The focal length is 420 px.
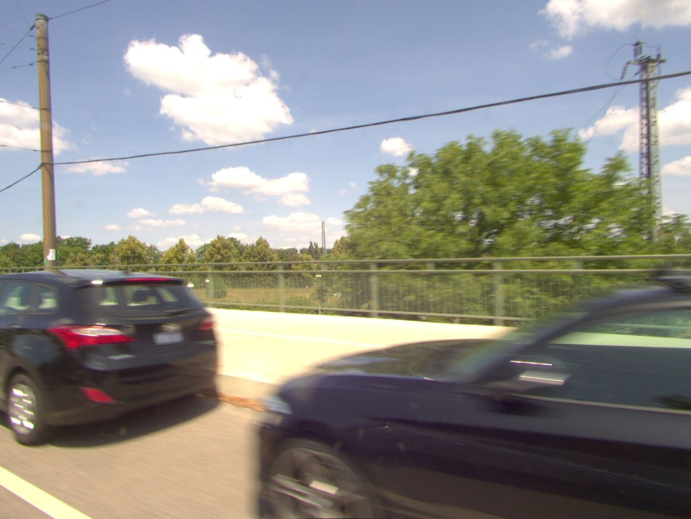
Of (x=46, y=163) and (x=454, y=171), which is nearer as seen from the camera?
(x=454, y=171)

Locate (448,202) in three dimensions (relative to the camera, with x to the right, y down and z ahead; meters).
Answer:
(2.40, -1.28, 9.93)

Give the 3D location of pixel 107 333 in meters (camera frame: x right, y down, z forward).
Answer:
(-2.04, 0.61, 3.61)

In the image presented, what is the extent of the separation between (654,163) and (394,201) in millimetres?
15838

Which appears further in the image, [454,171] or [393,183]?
[393,183]

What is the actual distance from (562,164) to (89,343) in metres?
10.8

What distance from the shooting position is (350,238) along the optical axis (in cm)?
1010

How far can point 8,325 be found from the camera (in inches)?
153

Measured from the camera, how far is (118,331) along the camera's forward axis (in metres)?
3.65

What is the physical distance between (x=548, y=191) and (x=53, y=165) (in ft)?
63.2

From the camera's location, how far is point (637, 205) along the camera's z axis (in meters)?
10.6

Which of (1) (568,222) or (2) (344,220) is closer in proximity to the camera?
(2) (344,220)

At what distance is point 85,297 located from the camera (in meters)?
3.68

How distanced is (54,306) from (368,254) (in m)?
6.73

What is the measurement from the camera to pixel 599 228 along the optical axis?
1263 centimetres

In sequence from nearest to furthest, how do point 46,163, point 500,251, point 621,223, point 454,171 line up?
1. point 500,251
2. point 454,171
3. point 621,223
4. point 46,163

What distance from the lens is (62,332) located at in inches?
139

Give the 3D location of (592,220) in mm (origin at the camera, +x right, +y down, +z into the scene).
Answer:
(6547, -977, 11314)

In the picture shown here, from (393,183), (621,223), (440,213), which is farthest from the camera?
(393,183)

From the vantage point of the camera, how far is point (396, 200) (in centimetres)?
1210

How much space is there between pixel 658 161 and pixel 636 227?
1151cm

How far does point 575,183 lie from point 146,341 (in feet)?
35.2

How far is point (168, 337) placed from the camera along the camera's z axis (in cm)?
394
